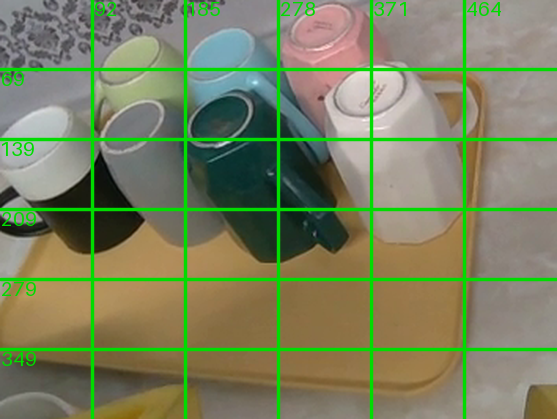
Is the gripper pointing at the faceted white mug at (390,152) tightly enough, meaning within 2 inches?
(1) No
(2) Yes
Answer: 1
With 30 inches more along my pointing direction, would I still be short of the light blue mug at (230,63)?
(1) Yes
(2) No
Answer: 2
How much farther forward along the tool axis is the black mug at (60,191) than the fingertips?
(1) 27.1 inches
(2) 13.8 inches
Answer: 2
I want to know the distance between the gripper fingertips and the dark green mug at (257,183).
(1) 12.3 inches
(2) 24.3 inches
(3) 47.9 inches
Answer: 1
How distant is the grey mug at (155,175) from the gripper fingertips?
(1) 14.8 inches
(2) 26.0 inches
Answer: 1
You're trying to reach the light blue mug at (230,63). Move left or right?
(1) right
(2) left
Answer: 2
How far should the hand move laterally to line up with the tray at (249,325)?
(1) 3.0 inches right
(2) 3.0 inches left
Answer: 2
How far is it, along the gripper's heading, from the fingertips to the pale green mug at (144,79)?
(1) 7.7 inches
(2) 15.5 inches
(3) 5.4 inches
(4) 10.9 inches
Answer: 2
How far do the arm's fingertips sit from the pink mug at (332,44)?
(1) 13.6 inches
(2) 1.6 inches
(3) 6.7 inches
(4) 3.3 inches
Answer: 1
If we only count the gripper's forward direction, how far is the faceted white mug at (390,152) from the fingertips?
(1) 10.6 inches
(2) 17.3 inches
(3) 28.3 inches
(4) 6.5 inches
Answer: 1
